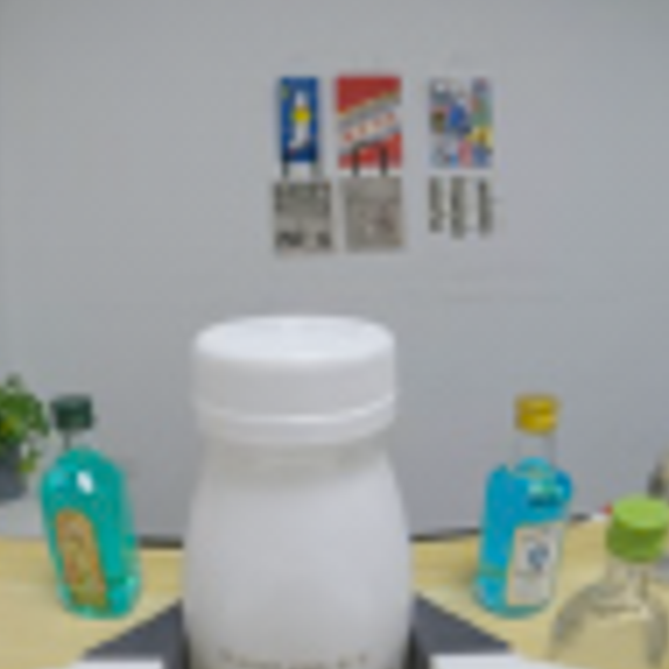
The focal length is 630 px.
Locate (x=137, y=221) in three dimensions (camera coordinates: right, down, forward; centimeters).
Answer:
(-62.6, -35.8, 187.1)

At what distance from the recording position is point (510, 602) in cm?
24.5

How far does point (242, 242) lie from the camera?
190.8 cm

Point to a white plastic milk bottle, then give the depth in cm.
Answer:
(299, 573), 9.5 cm

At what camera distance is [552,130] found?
1.899 meters

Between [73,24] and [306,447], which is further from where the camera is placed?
[73,24]

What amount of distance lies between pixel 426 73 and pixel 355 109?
262 millimetres

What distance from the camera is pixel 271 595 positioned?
0.095 meters

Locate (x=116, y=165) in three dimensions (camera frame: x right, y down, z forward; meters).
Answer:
(-0.693, -0.540, 1.830)

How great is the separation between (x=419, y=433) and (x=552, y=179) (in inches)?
38.18

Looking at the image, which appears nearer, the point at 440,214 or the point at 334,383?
the point at 334,383

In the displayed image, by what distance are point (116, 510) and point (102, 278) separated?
1802 mm

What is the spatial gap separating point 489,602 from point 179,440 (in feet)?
6.210

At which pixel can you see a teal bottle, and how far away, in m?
(88,517), 0.233 m

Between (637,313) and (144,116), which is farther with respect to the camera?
(637,313)

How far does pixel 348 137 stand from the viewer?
186.3 centimetres

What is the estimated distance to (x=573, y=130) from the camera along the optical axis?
1.903 m

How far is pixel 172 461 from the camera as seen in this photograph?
204.8cm

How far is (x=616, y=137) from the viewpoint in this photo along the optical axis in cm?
191.7

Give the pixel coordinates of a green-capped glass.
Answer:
(630, 588)

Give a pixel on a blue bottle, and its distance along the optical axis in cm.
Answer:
(524, 517), 23.7 cm
